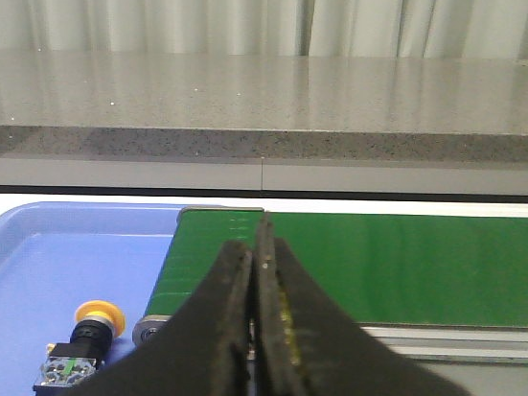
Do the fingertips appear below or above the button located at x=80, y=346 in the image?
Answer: above
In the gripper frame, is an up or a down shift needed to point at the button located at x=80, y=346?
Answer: down
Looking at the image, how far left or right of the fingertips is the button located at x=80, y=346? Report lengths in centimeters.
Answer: left: 11.7
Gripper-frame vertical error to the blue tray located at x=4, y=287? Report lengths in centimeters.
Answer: down: 18.2
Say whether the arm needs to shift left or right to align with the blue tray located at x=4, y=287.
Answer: left
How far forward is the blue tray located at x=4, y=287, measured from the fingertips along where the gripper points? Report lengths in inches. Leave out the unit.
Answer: 10.5
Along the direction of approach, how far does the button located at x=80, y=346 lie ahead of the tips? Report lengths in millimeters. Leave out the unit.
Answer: 171
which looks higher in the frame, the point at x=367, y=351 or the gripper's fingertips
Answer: the gripper's fingertips
